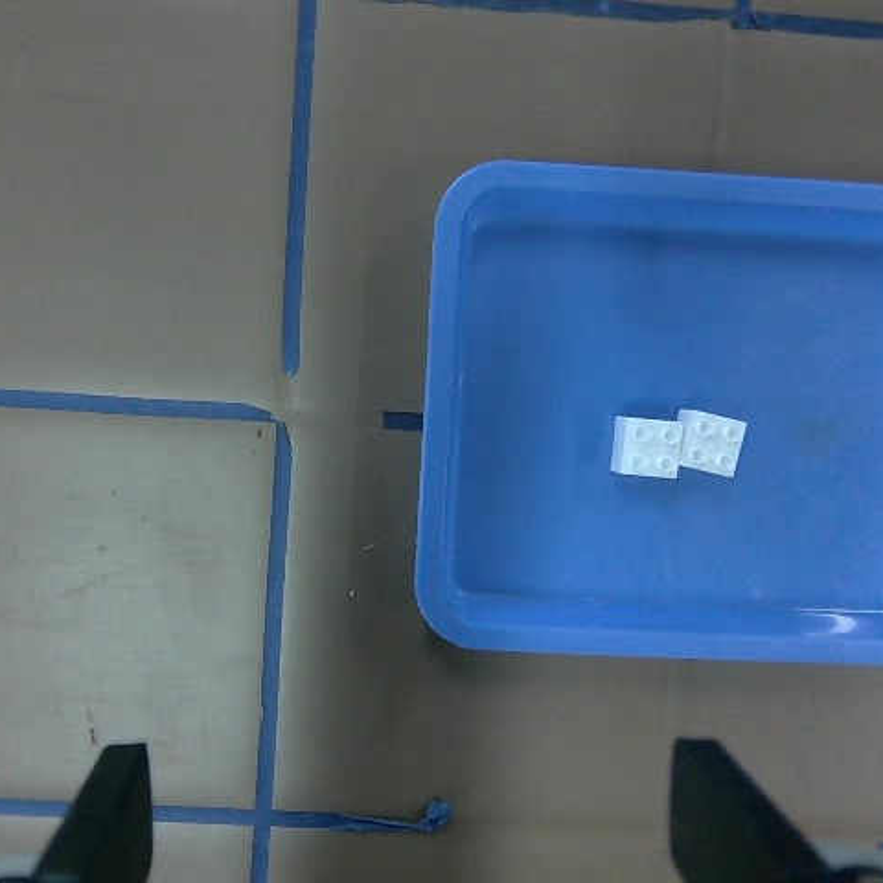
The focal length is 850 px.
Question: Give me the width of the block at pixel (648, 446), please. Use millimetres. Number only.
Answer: 37

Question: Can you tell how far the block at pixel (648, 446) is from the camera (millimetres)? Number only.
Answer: 478

